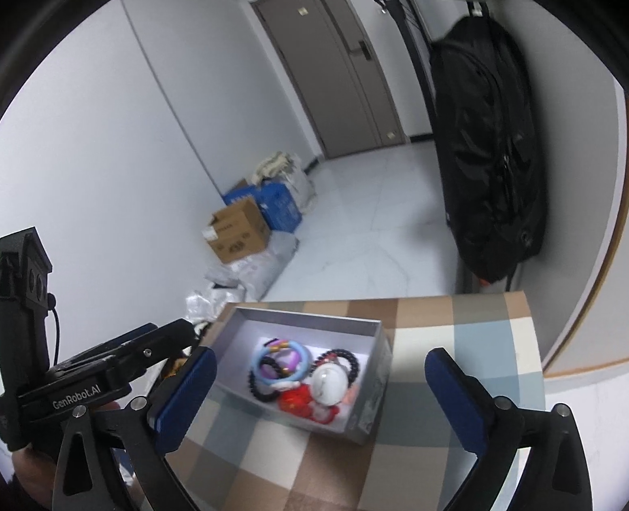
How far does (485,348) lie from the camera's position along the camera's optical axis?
0.183m

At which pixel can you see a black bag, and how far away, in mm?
[489,157], 252 mm

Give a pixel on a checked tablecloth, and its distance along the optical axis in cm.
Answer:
[437, 336], 22.1 cm

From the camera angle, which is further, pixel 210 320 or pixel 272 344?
pixel 210 320

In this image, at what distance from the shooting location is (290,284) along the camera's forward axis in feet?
3.603

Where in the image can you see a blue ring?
(298, 362)

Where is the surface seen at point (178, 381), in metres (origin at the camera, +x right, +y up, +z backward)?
(-0.049, -0.044, -0.071)

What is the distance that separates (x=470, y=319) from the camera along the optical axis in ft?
0.707

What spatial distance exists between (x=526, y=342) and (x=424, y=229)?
0.947 m

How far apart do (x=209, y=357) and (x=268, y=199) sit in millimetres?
1254

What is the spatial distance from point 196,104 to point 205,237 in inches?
32.87

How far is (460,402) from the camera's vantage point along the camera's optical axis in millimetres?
64

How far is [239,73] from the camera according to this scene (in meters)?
1.479

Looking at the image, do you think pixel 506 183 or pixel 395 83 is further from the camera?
pixel 395 83

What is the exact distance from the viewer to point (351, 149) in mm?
2340

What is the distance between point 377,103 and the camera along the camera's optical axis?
1936 mm

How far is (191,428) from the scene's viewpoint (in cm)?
23.1

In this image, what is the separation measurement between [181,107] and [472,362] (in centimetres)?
156.5

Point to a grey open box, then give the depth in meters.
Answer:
(372, 384), 0.174 meters

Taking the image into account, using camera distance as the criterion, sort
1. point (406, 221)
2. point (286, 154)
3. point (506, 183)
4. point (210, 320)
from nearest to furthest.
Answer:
1. point (506, 183)
2. point (210, 320)
3. point (406, 221)
4. point (286, 154)

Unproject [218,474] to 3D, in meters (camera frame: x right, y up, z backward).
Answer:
(-0.106, -0.228, -0.173)
